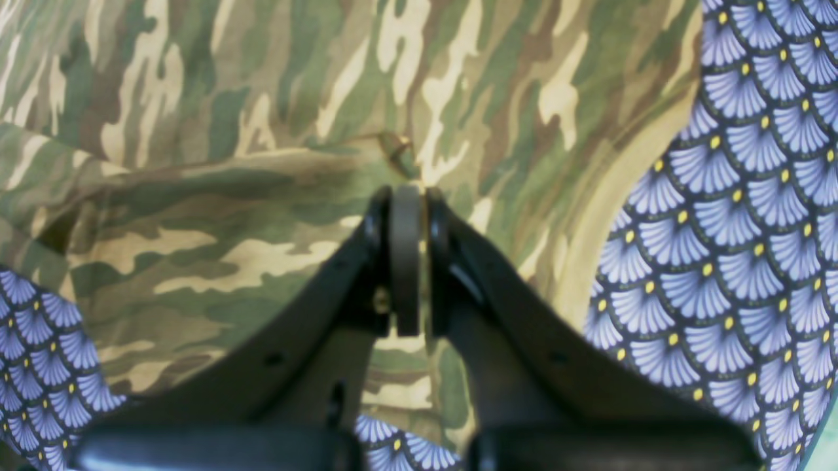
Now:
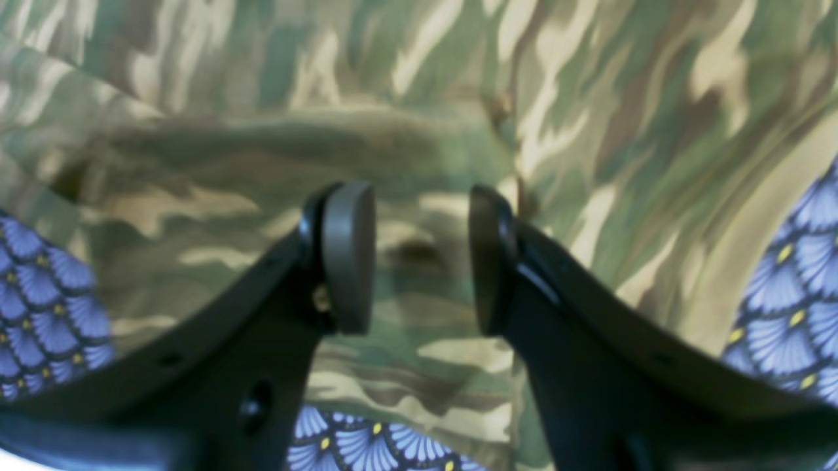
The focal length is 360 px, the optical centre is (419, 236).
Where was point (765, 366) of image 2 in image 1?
[631, 327]
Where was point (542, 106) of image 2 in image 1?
[433, 139]
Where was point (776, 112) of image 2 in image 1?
[607, 128]
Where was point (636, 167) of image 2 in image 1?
[508, 180]
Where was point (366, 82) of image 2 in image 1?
[295, 130]
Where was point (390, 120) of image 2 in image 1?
[315, 160]
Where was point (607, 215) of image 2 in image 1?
[488, 220]
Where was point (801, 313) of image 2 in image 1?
[652, 283]
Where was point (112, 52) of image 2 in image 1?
[82, 123]
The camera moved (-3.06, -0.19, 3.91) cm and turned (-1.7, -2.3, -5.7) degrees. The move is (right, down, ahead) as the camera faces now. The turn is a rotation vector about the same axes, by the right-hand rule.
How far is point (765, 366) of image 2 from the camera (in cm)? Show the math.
Same point in image 1: (631, 327)
Lens distortion: small
Corrected for the turn = (631, 327) rotated by (1.7, 2.3, 5.7) degrees = (639, 339)
Disparity in x = 639 - 765 = -126 px
Pixels from centre = 639 - 419 = 220 px
Depth = (focal length · move right - pixels from centre · move ahead) / disparity = (360 · (-3.06) - 220 · 3.91) / (-126) = (-1101.6 - 860.2) / (-126) = -1961.8 / (-126) = 15.6 cm
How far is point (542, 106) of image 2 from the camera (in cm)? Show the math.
Same point in image 1: (433, 139)
Lens distortion: small
Corrected for the turn = (433, 139) rotated by (1.7, 2.3, 5.7) degrees = (458, 130)
Disparity in x = 458 - 542 = -84 px
Pixels from centre = 458 - 419 = 39 px
Depth = (focal length · move right - pixels from centre · move ahead) / disparity = (360 · (-3.06) - 39 · 3.91) / (-84) = (-1101.6 - 152.49) / (-84) = -1254.09 / (-84) = 14.9 cm
